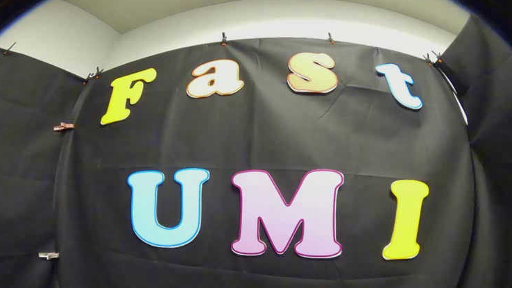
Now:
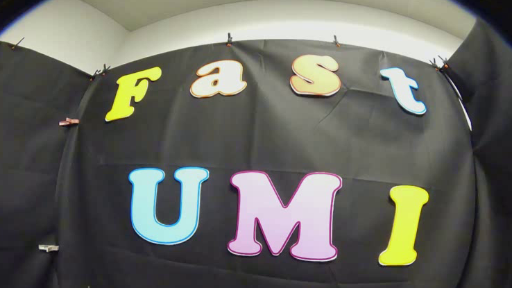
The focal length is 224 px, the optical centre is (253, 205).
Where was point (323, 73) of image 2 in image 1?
[320, 71]
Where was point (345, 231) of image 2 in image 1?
[348, 227]
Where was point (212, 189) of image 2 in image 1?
[213, 189]
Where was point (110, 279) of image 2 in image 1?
[113, 284]
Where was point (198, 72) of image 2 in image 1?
[194, 72]
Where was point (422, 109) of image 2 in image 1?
[418, 104]
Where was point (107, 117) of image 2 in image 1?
[102, 121]
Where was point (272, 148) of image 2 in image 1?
[272, 147]
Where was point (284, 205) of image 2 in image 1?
[287, 203]
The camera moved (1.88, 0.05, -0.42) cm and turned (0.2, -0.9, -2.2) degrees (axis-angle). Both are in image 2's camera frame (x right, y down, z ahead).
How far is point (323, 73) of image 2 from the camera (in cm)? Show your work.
Same point in image 1: (320, 71)
Lens distortion: too large to triangulate
Depth ~ 71.0 cm
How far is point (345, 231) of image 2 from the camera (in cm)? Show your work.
Same point in image 1: (348, 227)
Lens distortion: too large to triangulate
Depth ~ 67.4 cm
